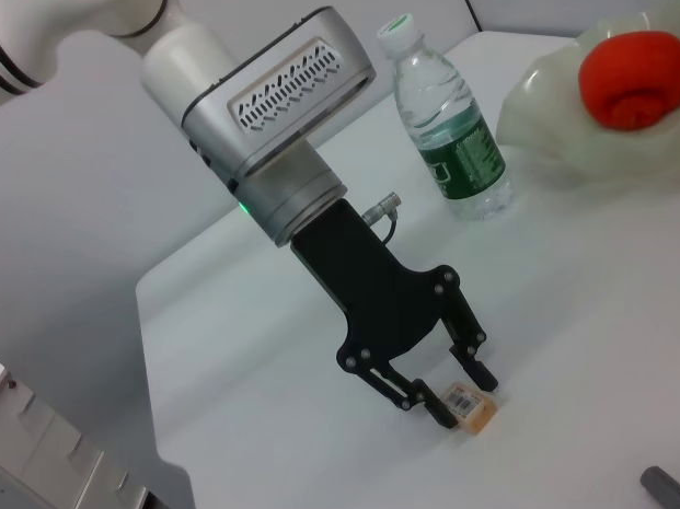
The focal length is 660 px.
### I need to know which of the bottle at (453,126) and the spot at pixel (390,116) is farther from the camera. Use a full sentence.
As for the bottle at (453,126) and the spot at pixel (390,116), the farther away is the spot at pixel (390,116).

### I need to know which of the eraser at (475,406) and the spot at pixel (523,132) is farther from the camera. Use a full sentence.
As for the eraser at (475,406) and the spot at pixel (523,132), the farther away is the spot at pixel (523,132).

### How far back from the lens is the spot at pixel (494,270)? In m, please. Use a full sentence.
The spot at pixel (494,270) appears at a camera distance of 0.515 m.

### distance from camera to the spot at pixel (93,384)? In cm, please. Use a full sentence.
Seen from the camera, the spot at pixel (93,384) lies at a depth of 97.3 cm.

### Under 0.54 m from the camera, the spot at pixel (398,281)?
Yes.

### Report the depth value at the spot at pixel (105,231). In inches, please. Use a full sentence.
The range from the camera to the spot at pixel (105,231) is 35.3 in.

